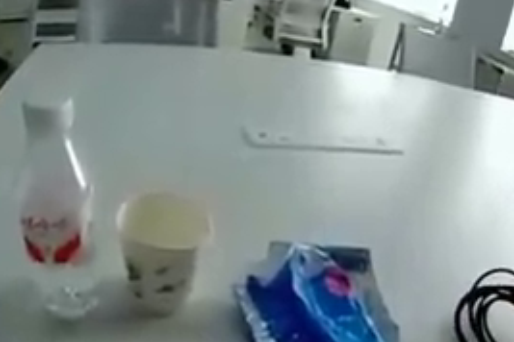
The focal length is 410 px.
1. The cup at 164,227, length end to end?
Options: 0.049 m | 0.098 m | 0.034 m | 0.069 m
0.098 m
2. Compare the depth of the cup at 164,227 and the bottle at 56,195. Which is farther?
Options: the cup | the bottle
the cup
